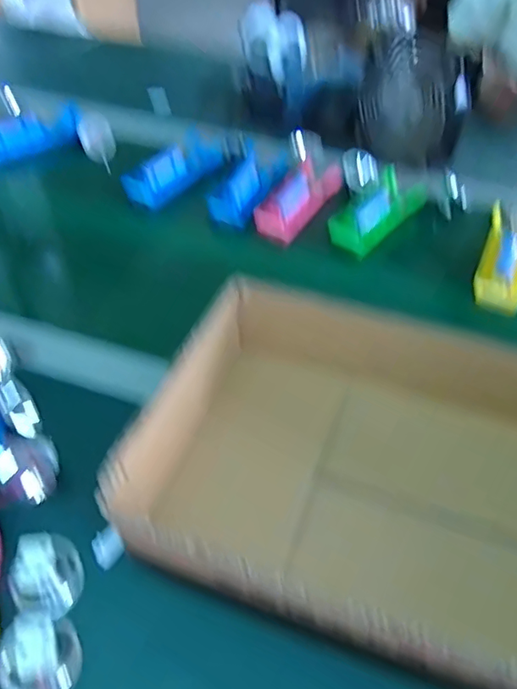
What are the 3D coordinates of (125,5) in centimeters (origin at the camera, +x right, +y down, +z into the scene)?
(-60.7, -155.3, 247.7)

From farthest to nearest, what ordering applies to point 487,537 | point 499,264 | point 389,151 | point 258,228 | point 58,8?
point 58,8 > point 389,151 > point 258,228 > point 499,264 > point 487,537

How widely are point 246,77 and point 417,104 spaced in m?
0.27

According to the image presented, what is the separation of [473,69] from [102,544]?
2.192 ft

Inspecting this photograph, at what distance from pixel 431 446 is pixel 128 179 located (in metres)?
0.47

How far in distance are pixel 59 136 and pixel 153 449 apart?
1.893 ft

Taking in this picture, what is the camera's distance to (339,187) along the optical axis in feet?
2.29

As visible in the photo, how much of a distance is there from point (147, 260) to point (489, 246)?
1352mm

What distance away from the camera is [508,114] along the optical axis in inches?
32.86

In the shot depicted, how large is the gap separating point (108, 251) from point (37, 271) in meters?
0.62

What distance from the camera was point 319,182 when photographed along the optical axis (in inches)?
27.15

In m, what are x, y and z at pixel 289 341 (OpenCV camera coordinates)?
(0.026, -0.003, 0.461)

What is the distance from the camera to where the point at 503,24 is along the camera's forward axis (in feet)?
2.99

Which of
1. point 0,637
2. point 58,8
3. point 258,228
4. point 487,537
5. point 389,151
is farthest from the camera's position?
point 58,8

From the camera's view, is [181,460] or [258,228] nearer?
[181,460]

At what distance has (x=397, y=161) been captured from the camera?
29.88 inches

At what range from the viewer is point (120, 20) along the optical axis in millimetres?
2437

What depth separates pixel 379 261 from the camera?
2.131 ft

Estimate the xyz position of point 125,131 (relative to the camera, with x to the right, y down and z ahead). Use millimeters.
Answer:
(-190, -305, 775)

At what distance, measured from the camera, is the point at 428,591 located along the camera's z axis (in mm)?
394

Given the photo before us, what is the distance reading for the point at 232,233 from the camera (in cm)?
65.6

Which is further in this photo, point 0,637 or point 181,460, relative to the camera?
point 181,460

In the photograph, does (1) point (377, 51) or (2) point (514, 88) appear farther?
(2) point (514, 88)
